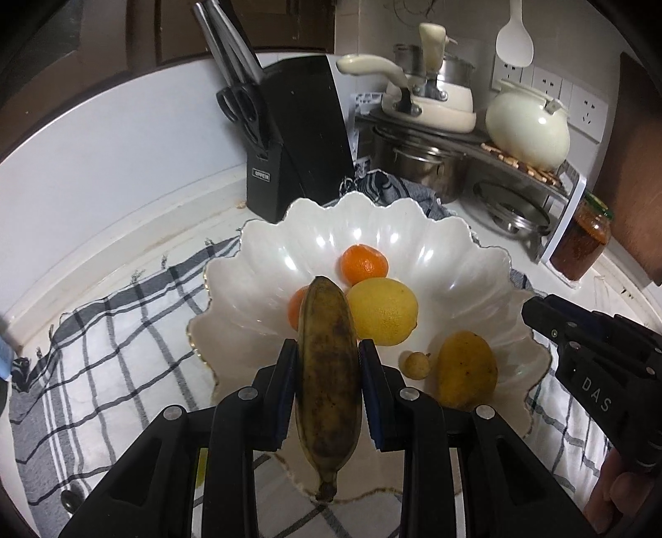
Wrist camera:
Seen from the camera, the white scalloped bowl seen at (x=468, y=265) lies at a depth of 24.6cm.
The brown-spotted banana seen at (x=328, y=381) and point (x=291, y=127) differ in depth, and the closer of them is the brown-spotted banana seen at (x=328, y=381).
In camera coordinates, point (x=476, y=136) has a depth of 34.4cm.
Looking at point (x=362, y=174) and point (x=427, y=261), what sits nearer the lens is point (x=427, y=261).
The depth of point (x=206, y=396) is 17.7cm.
